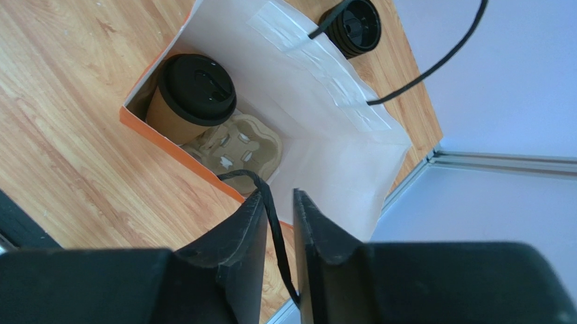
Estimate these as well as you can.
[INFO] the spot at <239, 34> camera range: 26.7 centimeters
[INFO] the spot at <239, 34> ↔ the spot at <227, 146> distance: 21.8 centimeters
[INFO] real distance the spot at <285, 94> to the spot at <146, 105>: 17.5 centimeters
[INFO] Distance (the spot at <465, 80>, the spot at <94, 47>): 64.3 centimeters
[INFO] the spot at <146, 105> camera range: 36.9 centimeters
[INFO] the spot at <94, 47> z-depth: 36.6 centimeters
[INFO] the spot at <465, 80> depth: 60.4 centimeters
